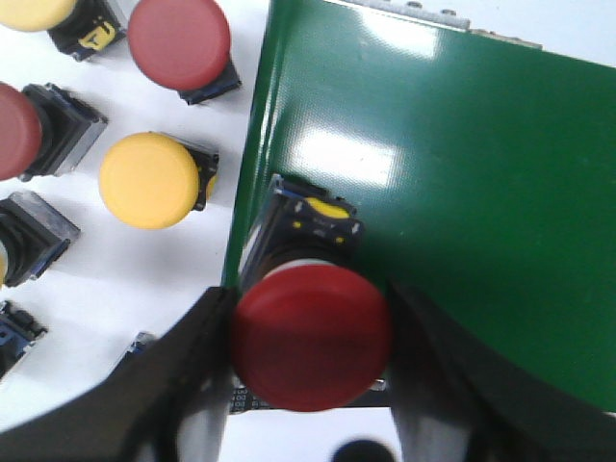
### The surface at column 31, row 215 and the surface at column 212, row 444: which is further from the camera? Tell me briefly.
That's the surface at column 31, row 215.

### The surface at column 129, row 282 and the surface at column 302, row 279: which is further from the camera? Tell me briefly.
That's the surface at column 129, row 282.

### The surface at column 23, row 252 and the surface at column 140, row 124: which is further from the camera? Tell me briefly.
That's the surface at column 140, row 124.

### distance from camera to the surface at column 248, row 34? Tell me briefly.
Depth: 24.9 cm.

